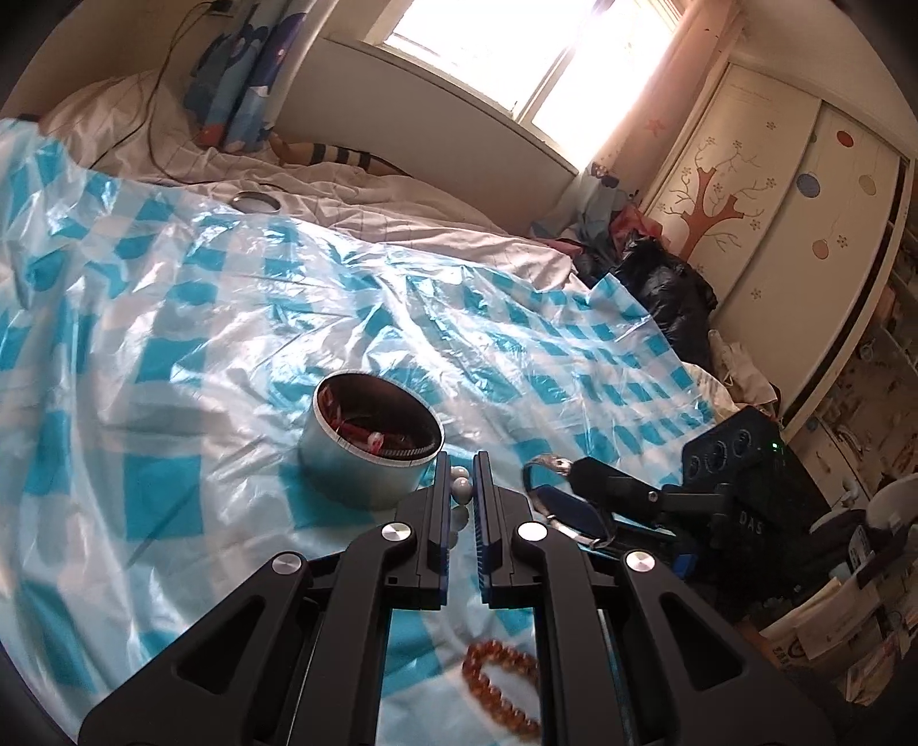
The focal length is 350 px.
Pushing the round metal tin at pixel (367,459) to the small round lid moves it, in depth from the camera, farther
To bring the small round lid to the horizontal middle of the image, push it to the right.
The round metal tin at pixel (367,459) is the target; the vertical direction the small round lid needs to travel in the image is down.
